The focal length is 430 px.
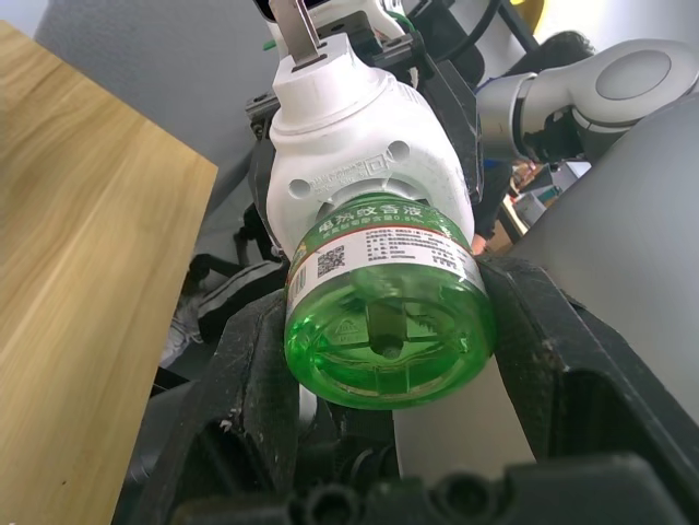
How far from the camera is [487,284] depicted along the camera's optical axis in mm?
88

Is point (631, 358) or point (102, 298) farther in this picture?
point (102, 298)

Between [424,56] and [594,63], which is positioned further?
[594,63]

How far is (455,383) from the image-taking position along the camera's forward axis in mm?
93

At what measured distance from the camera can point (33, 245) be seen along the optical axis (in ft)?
1.06

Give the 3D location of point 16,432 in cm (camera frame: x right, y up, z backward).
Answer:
(-20.5, -10.5, -26.0)

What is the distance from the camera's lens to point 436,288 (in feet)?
0.25

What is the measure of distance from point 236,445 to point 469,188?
0.11m

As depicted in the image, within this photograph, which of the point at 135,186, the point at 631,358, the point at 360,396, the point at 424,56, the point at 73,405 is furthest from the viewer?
the point at 135,186

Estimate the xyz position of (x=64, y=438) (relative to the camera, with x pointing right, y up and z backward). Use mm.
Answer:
(-188, -117, -280)

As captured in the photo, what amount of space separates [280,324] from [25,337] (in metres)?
0.29

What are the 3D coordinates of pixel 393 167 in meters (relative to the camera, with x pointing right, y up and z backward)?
(0.011, 0.023, -0.108)

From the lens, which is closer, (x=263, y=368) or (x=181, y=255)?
(x=263, y=368)

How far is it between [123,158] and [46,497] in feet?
1.03

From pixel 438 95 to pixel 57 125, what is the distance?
39.8 cm

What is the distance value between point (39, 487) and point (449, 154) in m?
0.31

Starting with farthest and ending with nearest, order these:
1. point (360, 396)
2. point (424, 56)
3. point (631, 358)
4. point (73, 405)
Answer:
point (73, 405) → point (424, 56) → point (360, 396) → point (631, 358)

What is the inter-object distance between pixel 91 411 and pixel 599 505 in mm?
337

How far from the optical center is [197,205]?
1.639 feet

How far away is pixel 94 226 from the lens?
14.76 inches

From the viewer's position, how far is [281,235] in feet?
0.39

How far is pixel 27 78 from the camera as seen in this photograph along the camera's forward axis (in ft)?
1.31

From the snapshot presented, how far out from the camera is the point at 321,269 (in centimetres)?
8.3
